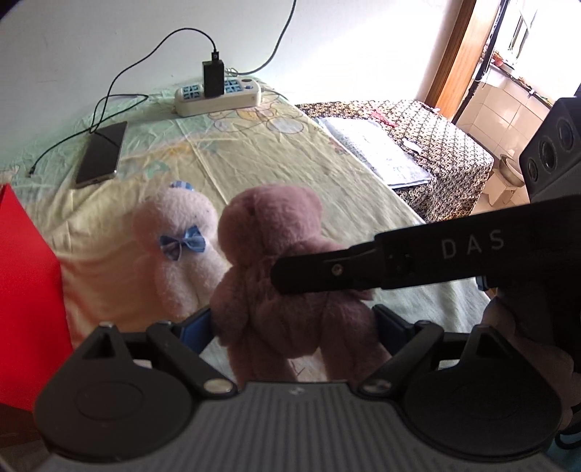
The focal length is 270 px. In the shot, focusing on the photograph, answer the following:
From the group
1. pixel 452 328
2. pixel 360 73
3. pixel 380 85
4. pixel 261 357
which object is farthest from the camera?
pixel 380 85

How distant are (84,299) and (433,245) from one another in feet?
0.980

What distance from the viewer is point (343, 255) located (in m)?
0.110

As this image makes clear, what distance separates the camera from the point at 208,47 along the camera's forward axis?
0.488m

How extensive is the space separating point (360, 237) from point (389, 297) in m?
0.080

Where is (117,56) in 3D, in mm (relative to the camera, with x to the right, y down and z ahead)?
(-388, -394, 374)

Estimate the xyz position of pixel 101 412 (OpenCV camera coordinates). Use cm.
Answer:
(-4.5, 3.9, 3.9)

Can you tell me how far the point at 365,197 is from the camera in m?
0.358

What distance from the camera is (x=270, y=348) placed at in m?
0.126

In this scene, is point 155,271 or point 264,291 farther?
point 155,271

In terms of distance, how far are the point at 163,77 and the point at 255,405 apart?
675 millimetres

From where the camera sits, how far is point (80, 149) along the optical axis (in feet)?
1.135

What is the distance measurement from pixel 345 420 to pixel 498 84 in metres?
2.323

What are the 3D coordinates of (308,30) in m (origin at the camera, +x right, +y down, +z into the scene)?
(0.024, -0.579, 0.576)

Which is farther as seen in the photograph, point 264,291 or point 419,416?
point 264,291

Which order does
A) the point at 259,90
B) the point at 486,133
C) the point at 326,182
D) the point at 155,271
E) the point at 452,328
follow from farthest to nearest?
1. the point at 486,133
2. the point at 259,90
3. the point at 326,182
4. the point at 452,328
5. the point at 155,271

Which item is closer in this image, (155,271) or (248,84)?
(155,271)

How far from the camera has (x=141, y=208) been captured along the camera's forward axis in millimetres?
208

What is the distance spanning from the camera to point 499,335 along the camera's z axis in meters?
0.075

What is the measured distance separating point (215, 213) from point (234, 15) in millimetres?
545

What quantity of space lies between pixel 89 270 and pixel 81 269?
1.3 cm

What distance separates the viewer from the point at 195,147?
1.227 ft

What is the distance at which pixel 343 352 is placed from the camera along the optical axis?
0.117 metres
